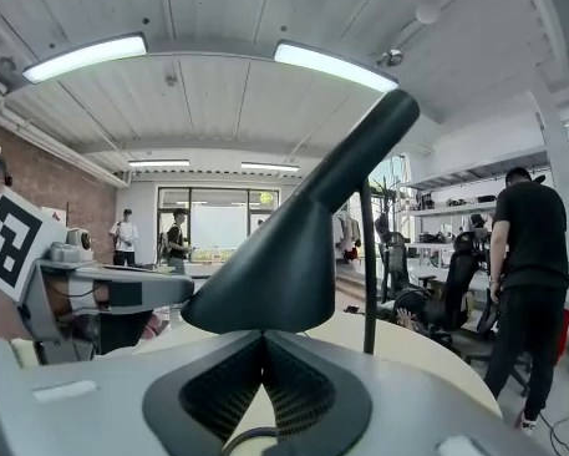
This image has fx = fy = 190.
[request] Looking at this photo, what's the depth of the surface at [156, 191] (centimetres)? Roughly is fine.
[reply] About 329 cm.
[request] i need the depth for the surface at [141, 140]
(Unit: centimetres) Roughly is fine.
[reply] About 222 cm.
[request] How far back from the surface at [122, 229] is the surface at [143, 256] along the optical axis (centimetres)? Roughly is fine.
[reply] About 65 cm.
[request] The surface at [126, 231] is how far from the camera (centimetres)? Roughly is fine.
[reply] About 262 cm.
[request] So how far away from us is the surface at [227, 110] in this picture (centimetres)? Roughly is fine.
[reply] About 197 cm.
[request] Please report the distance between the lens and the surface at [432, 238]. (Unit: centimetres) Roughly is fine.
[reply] About 197 cm.
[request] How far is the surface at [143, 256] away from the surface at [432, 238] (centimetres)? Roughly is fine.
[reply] About 484 cm.
